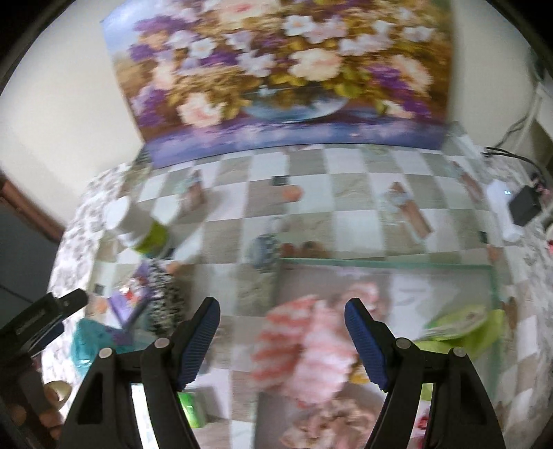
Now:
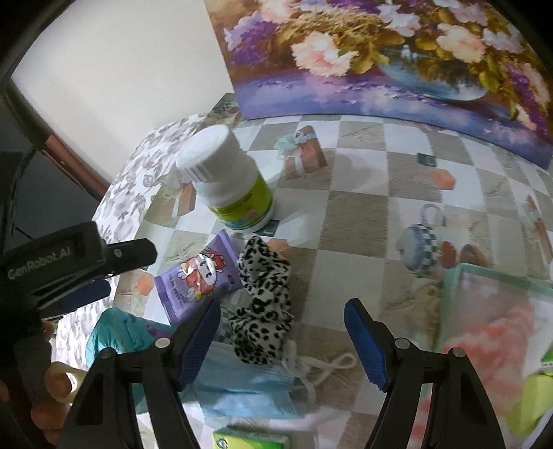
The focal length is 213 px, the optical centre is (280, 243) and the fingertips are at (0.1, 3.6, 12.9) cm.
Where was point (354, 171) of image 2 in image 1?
[222, 203]
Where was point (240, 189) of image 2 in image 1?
[143, 234]
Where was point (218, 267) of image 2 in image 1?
[143, 284]
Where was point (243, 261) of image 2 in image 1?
[150, 278]
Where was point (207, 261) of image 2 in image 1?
[135, 281]
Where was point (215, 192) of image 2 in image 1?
[129, 239]
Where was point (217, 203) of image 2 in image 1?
[132, 245]
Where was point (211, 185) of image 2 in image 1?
[127, 235]
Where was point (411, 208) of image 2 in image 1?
[260, 224]
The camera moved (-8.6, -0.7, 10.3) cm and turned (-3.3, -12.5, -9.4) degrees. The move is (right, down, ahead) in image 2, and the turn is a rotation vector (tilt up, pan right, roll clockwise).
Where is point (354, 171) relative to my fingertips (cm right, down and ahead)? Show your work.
Match in image 1: (222, 203)
Lens distortion: too large to triangulate
Depth by eye ≈ 21.1 cm
Right of the camera ≈ 8.0 cm
Down from the camera ≈ -7.8 cm
Offset = (right, down, depth) − fingertips = (8.0, -7.8, 21.1) − (0.1, 3.6, 12.9) = (7.9, -11.4, 8.2) cm
Between the fingers? no
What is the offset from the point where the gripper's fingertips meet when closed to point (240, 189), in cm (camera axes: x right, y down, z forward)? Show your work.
Match in image 1: (143, 234)
Lens distortion: too large to triangulate
Depth by eye ≈ 16.0 cm
Right of the camera ≈ -3.1 cm
Down from the camera ≈ -4.2 cm
Offset = (right, down, depth) − fingertips = (-3.1, -4.2, 16.0) − (0.1, 3.6, 12.9) = (-3.2, -7.8, 3.1) cm
Between the fingers? no
